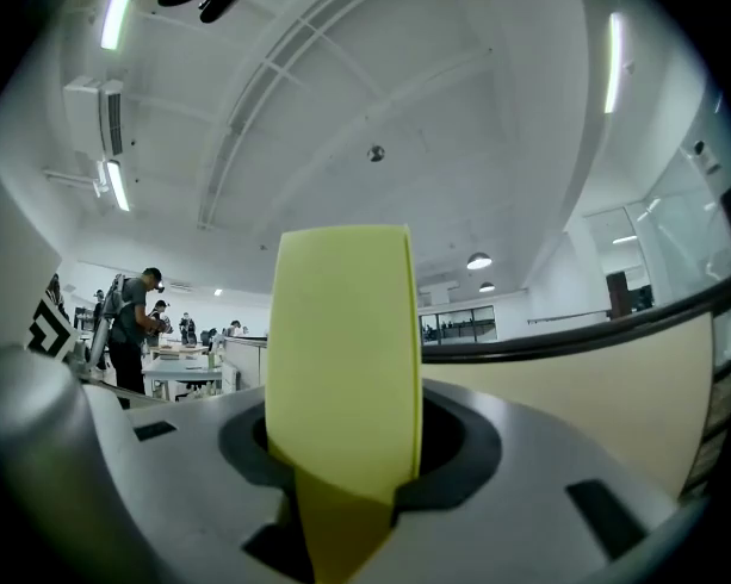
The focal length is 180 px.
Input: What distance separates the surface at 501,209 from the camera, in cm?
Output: 318.4 centimetres
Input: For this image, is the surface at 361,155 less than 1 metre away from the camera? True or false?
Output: false
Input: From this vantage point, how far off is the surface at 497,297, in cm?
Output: 574.4 centimetres
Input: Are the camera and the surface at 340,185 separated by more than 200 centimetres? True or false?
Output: true
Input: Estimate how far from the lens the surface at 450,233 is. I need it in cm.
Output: 415.6 centimetres
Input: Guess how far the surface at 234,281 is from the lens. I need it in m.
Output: 3.864 metres
